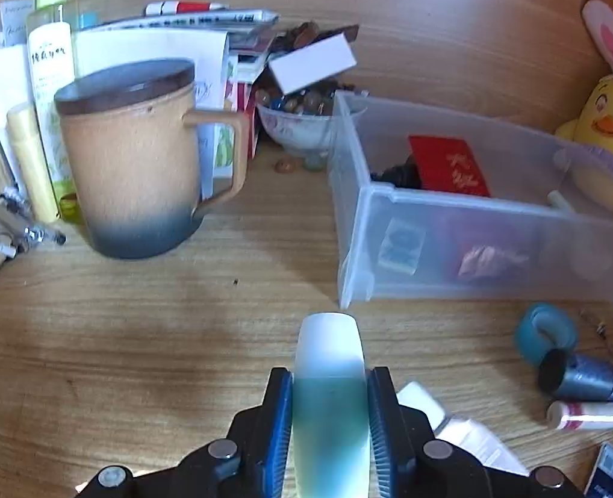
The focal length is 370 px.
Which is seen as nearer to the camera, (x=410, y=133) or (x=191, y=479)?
(x=191, y=479)

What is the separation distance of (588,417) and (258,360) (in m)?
0.18

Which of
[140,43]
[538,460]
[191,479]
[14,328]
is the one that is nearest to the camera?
[191,479]

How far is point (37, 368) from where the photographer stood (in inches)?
6.21

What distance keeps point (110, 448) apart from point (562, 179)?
0.43 metres

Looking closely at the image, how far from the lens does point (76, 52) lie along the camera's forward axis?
0.20 metres

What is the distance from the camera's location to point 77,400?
148 millimetres

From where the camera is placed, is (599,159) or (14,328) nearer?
(14,328)

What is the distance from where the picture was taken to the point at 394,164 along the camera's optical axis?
31.6cm

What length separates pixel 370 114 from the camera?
0.29 meters

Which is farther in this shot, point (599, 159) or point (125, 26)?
point (599, 159)

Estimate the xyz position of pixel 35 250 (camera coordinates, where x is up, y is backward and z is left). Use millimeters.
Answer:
(5, -230, 210)

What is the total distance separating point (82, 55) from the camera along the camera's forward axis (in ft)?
0.66

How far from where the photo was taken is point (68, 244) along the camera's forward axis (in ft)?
0.79

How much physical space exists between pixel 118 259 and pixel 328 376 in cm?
17.9

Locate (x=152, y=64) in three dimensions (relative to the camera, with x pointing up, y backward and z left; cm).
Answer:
(11.9, -20.0, 9.9)

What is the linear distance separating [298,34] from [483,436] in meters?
0.32

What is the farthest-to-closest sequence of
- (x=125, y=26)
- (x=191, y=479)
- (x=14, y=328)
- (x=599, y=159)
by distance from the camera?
1. (x=599, y=159)
2. (x=125, y=26)
3. (x=14, y=328)
4. (x=191, y=479)

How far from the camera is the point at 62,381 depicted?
0.15m

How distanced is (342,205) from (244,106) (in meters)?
0.14

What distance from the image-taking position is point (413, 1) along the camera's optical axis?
320mm

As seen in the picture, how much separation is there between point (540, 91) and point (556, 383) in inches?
15.63

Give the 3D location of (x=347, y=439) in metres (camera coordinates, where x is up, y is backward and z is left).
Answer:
(-0.055, -0.097, -0.011)
